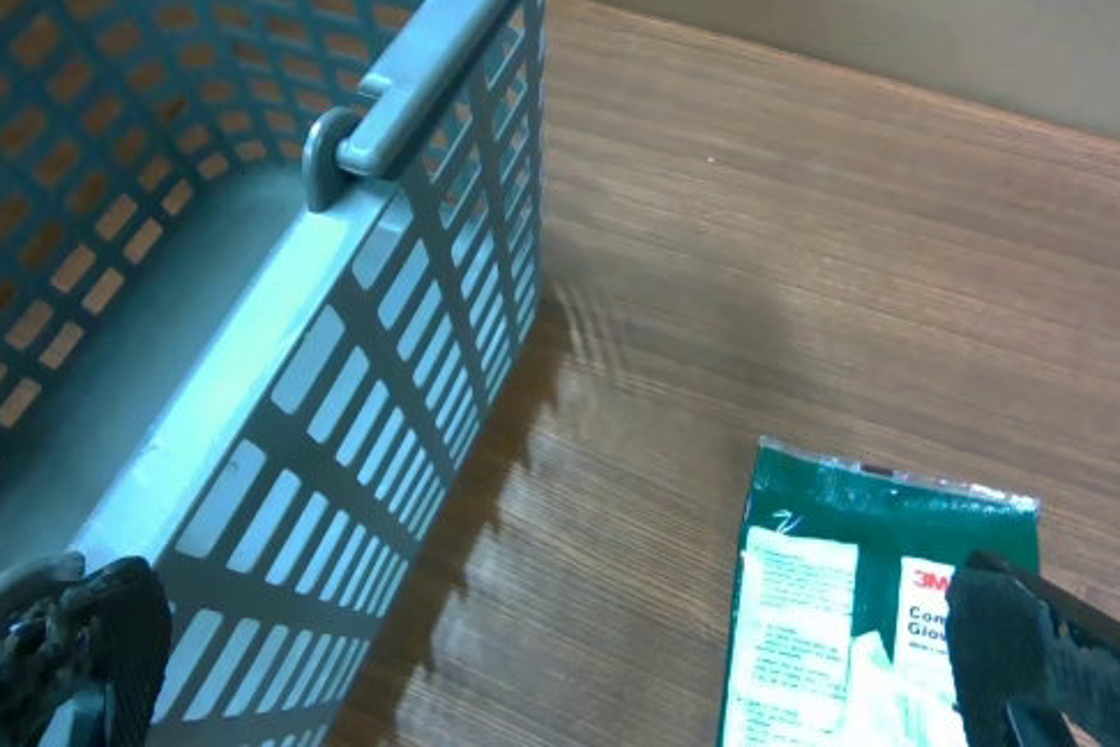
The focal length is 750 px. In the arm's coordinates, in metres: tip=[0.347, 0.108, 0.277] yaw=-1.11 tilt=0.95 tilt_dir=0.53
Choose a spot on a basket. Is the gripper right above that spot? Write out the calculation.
Basket: at (167, 263)
Spot straight below the gripper: (616, 698)
Offset right in the picture ≈ -0.263 m
Offset up in the picture ≈ 0.233 m
Picture right, in the arm's axes = (cos(yaw), sin(yaw)) = (cos(-1.11), sin(-1.11)) = (0.445, -0.896)
Picture up, in the arm's axes = (-sin(yaw), cos(yaw)) = (0.896, 0.445)
Move = offset right · picture right + offset up · picture up = -0.263 · (0.445, -0.896) + 0.233 · (0.896, 0.445) = (0.092, 0.339) m
New position = tip + move = (0.347, 0.108) + (0.092, 0.339) = (0.439, 0.447) m
Length of the move = √(0.092² + 0.339²) = 0.351 m
Lined up (within 0.02 m)? 0.351 ≥ 0.02, so no
